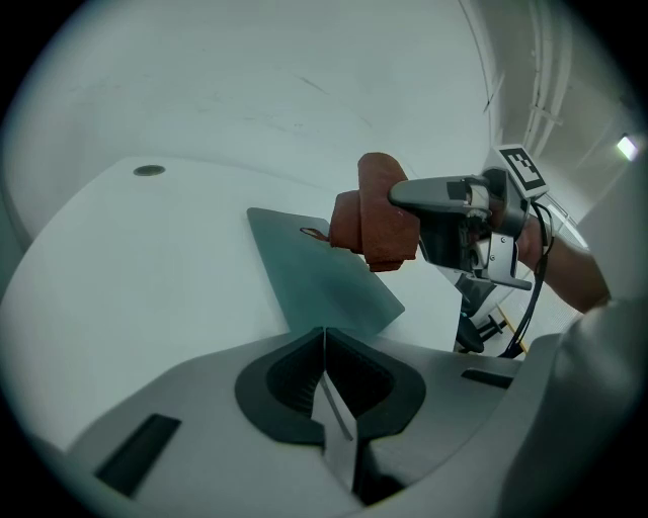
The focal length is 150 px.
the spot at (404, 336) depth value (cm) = 19.6
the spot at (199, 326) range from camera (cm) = 9.7
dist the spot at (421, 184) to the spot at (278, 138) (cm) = 45.5
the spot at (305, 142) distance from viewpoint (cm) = 43.6
